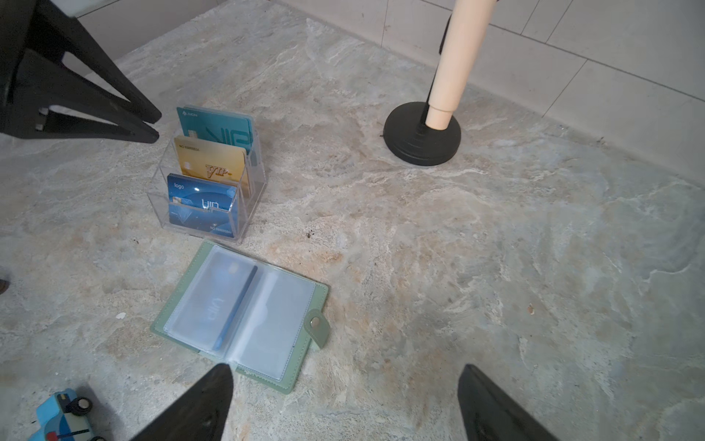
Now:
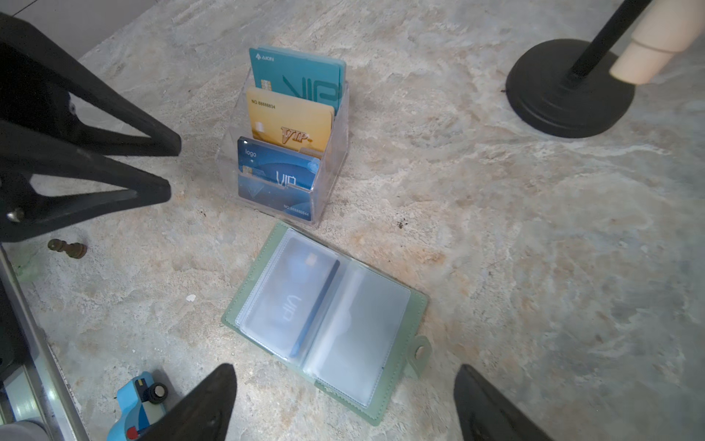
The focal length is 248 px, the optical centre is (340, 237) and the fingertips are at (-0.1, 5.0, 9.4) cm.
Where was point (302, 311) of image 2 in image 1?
[224, 310]
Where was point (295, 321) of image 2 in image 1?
[218, 319]
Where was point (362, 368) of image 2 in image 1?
[277, 349]
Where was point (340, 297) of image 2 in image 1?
[258, 295]
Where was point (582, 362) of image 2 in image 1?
[440, 319]
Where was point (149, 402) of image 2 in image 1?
[72, 414]
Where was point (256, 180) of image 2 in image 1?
[184, 207]
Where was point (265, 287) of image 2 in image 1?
[192, 295]
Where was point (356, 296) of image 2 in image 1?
[271, 292]
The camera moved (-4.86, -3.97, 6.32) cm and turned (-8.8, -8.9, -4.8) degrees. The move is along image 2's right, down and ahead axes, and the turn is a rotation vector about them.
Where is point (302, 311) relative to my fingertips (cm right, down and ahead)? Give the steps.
Match in image 1: (224, 310)
Lens distortion: small
Without the rotation = (224, 310) rotated by (8.8, 8.9, 4.8) degrees = (267, 260)
Shift in y = 260 − 311 = -51 px
Pixels from centre = 260 − 237 = 23 px
Depth = (focal length × move down − pixels from centre × move ahead) ÷ shift = (248 × (-3.97) − 23 × 6.32) ÷ (-51) = (-984.56 − 145.36) ÷ (-51) = -1129.92 ÷ (-51) = 22.2 cm
Right of the camera ≈ -3.4 cm
Down from the camera ≈ 6.2 cm
Offset = (right, down, depth) − fingertips = (-3.4, 6.2, 22.2) − (-0.1, 5.0, 9.4) = (-3.3, 1.2, 12.8) cm
If I closed now, would that point be between the fingertips? no
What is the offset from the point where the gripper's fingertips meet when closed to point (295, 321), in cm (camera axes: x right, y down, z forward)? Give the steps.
Match in image 1: (218, 319)
Lens distortion: small
Without the rotation = (218, 319) rotated by (8.8, 8.9, 4.8) degrees = (262, 267)
Shift in y = 267 − 321 = -54 px
Pixels from centre = 267 − 237 = 30 px
Depth = (focal length × move down − pixels from centre × move ahead) ÷ shift = (248 × (-3.97) − 30 × 6.32) ÷ (-54) = (-984.56 − 189.6) ÷ (-54) = -1174.16 ÷ (-54) = 21.7 cm
Right of the camera ≈ -3.9 cm
Down from the camera ≈ 6.8 cm
Offset = (right, down, depth) − fingertips = (-3.9, 6.8, 21.7) − (-0.1, 5.0, 9.4) = (-3.8, 1.8, 12.3) cm
If I closed now, would that point be between the fingertips? no
